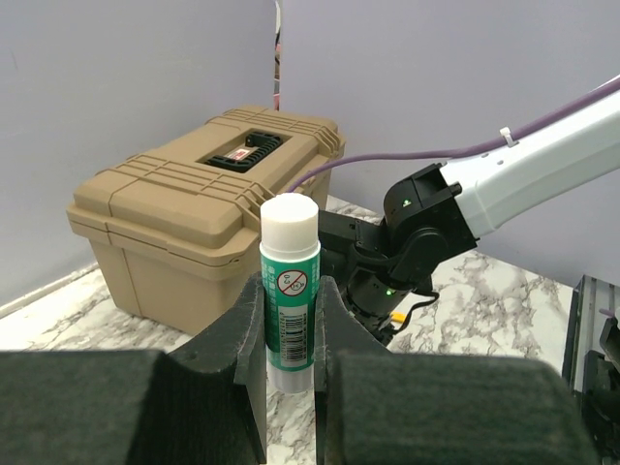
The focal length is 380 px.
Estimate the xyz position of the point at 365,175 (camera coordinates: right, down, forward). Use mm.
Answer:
(124, -145, 899)

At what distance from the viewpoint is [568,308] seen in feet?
2.166

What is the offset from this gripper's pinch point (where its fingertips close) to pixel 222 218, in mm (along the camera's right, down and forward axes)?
(-93, -39, 268)

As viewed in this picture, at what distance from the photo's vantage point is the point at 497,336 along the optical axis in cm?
59.4

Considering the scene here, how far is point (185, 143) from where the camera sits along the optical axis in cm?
57.6

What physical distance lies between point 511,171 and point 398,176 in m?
0.569

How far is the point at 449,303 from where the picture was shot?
2.131ft

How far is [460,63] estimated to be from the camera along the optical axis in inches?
26.97

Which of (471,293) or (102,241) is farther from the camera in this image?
(471,293)

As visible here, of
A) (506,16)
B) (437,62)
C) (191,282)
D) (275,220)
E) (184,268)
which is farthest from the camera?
(437,62)

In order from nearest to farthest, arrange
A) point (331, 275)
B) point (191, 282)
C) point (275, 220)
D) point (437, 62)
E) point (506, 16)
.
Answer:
1. point (275, 220)
2. point (331, 275)
3. point (191, 282)
4. point (506, 16)
5. point (437, 62)

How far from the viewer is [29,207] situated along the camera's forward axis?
563mm

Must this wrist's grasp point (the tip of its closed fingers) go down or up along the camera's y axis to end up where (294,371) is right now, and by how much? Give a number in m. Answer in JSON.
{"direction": "down", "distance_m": 0.030}

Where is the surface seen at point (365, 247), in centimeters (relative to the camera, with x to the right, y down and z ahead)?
(4.7, 0.9, 34.1)

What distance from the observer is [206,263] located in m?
0.411

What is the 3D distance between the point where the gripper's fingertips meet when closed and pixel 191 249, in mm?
290

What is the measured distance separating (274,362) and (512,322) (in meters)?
0.604

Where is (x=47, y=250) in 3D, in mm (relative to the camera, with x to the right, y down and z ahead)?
(-428, 21, 606)

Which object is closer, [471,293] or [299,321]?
[299,321]

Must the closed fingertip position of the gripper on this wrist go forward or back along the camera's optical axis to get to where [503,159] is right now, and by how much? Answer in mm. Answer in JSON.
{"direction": "forward", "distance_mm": 151}

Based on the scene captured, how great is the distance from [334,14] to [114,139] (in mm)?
497

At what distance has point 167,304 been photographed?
1.678 feet

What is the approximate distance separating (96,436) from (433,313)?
0.644 meters

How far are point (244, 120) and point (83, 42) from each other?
263 mm

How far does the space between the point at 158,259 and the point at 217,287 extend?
0.248ft

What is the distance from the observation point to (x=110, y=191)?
1.458 ft

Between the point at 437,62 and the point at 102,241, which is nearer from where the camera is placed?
the point at 102,241
